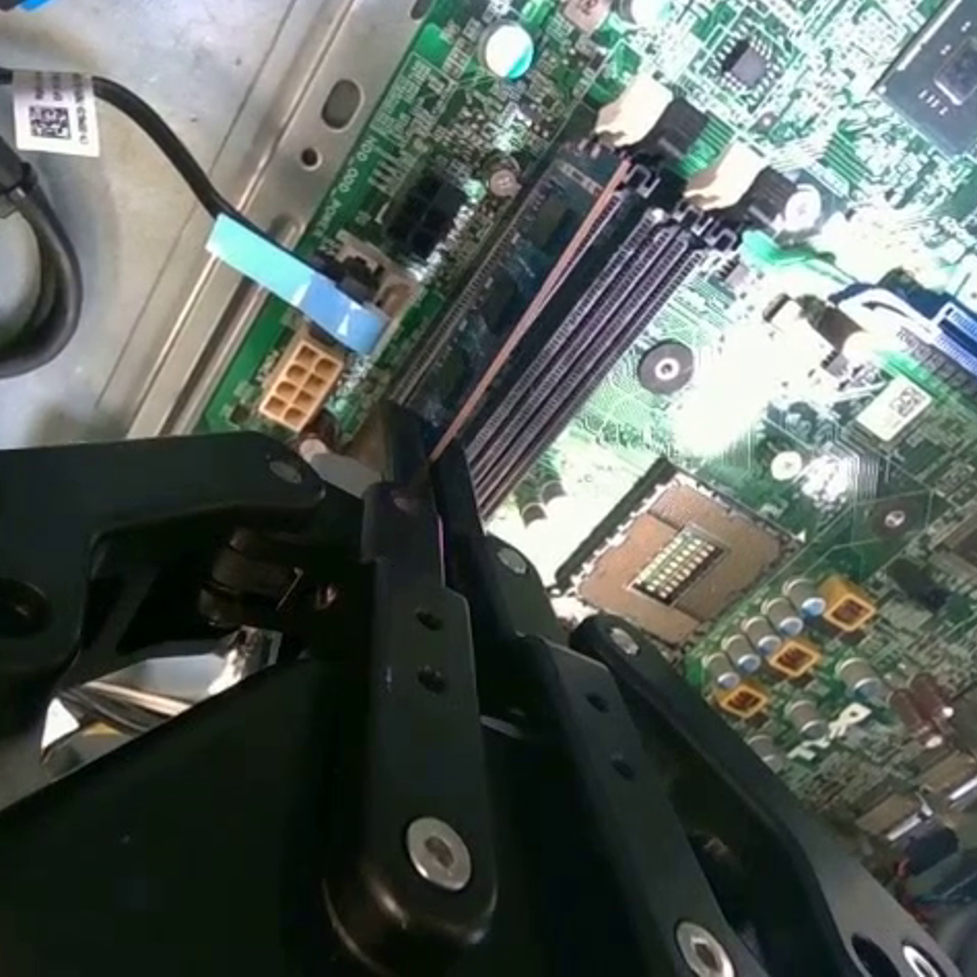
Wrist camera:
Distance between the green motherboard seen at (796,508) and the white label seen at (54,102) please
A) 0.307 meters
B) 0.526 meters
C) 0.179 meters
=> C
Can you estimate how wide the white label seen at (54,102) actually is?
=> 0.013 meters
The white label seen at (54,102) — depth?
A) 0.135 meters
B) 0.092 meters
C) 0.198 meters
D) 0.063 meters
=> A
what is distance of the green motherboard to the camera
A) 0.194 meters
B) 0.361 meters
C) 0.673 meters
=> A
